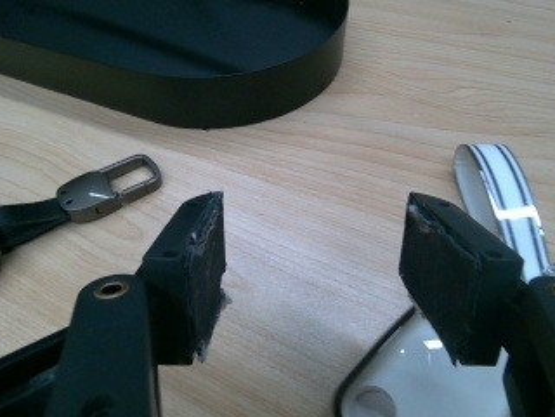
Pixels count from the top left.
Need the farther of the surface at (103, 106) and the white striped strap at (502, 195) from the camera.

The surface at (103, 106)

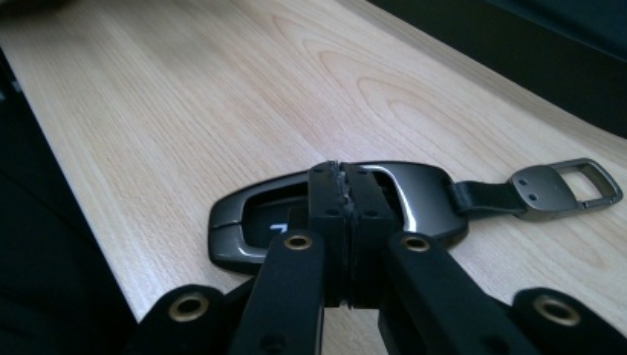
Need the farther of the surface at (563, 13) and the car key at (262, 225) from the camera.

The surface at (563, 13)

